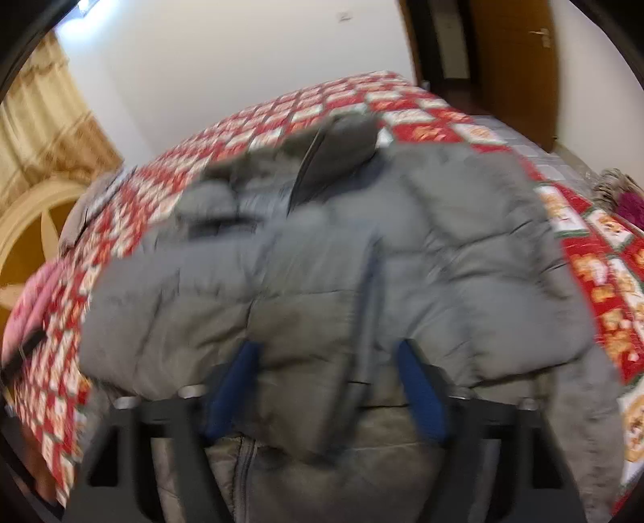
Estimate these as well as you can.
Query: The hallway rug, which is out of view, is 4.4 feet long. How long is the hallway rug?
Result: 4.4 feet
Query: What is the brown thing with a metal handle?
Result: It is a door.
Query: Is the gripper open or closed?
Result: The gripper is open.
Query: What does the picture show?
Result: A gripper is held over a grey puffer jacket, partly folded, on a bed with a red and white patterned cover.
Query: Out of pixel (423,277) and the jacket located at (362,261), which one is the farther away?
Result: pixel (423,277)
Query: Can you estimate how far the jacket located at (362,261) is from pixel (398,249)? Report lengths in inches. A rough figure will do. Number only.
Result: 3
